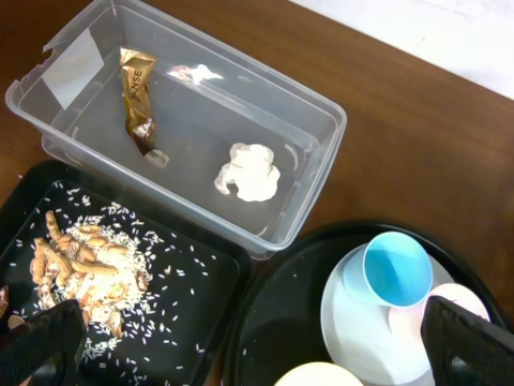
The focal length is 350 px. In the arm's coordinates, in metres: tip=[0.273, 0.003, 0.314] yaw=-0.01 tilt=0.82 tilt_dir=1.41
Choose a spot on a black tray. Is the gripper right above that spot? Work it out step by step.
Black tray: pixel (275, 342)
Where the gripper would land: (208, 318)
Offset right in the picture ~ 0.077 m
Offset up in the picture ~ -0.024 m
Picture right, in the arm's axes = (cos(yaw), sin(yaw)) = (cos(-0.01), sin(-0.01)) = (1.000, -0.010)
Picture up, in the arm's axes = (-sin(yaw), cos(yaw)) = (0.010, 1.000)
Move = offset right * picture right + offset up * picture up = 0.077 * (1.000, -0.010) + (-0.024) * (0.010, 1.000) = (0.077, -0.025) m
Target = tip + move = (0.273, 0.003) + (0.077, -0.025) = (0.350, -0.022) m
Length of the move = sqrt(0.077**2 + (-0.025)**2) = 0.081 m
Lined up (within 0.02 m)? 0.081 >= 0.02, so no
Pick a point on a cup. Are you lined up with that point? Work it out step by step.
Cup: pixel (388, 269)
Where the gripper would land: (208, 318)
Offset right in the picture ~ 0.190 m
Offset up in the picture ~ 0.054 m
Picture right, in the arm's axes = (cos(yaw), sin(yaw)) = (cos(-0.01), sin(-0.01)) = (1.000, -0.010)
Picture up, in the arm's axes = (-sin(yaw), cos(yaw)) = (0.010, 1.000)
Move = offset right * picture right + offset up * picture up = 0.190 * (1.000, -0.010) + 0.054 * (0.010, 1.000) = (0.191, 0.052) m
Target = tip + move = (0.273, 0.003) + (0.191, 0.052) = (0.464, 0.055) m
Length of the move = sqrt(0.191**2 + 0.052**2) = 0.198 m
Lined up (within 0.02 m)? 0.198 >= 0.02, so no
